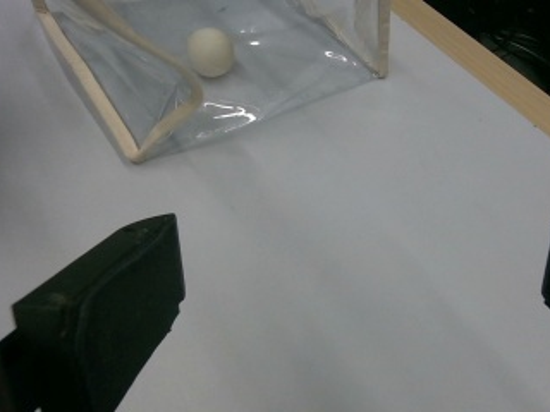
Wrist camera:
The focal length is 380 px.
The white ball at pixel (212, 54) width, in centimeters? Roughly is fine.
Around 4 centimeters, I'd say.

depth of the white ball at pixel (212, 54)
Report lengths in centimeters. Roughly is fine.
32 centimeters or so.

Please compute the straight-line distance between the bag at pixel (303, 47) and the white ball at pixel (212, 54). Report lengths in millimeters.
approx 99 millimeters

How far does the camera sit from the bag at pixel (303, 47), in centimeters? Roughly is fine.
Roughly 38 centimeters from the viewpoint.

